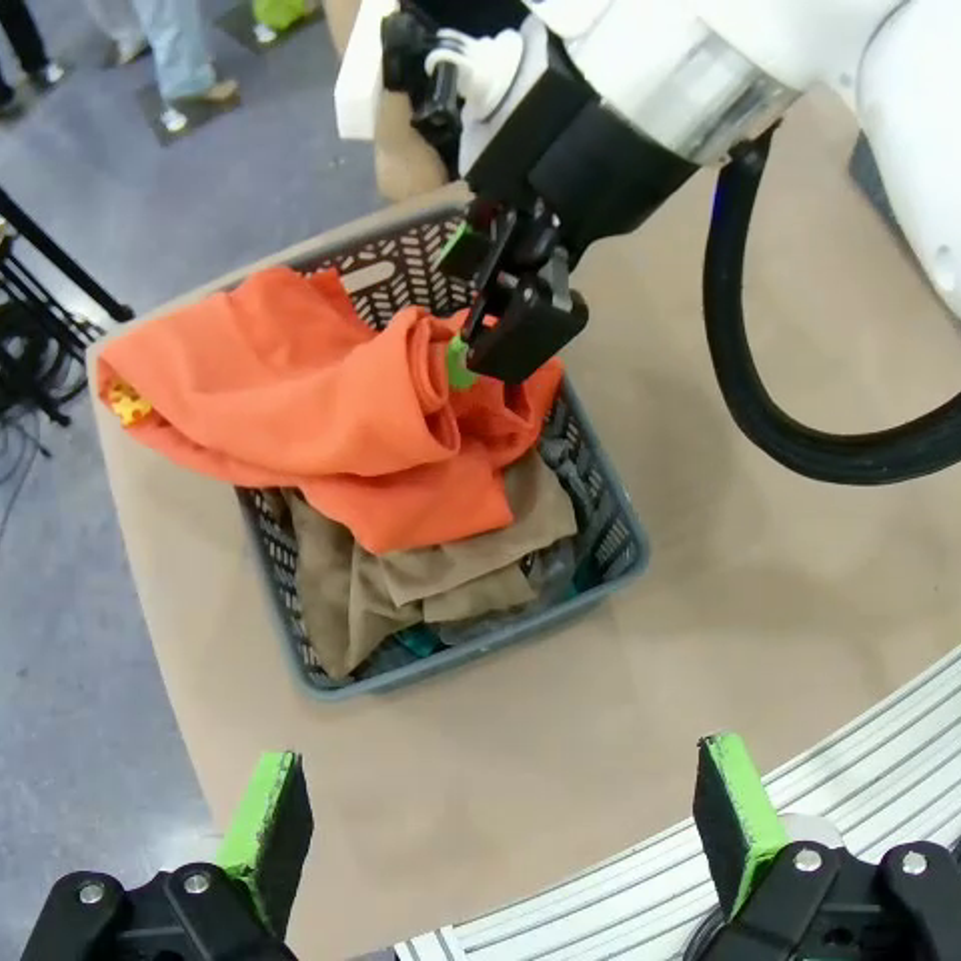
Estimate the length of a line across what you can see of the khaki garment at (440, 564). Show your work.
Real span ≈ 15.8 cm
Opposite edges: (297, 587), (540, 549)
Span in pixels = √((540 - 297)² + (587 - 549)²) = 246 px
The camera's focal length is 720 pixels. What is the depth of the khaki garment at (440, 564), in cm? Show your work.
Depth = focal length × real span / span in pixels = 720 × 15.8 / 246 = 46.2 cm
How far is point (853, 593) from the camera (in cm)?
52.8
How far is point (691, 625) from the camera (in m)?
0.528
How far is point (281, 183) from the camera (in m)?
1.755
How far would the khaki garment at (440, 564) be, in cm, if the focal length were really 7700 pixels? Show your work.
Depth = focal length × real span / span in pixels = 7700 × 15.8 / 246 = 494.6 cm
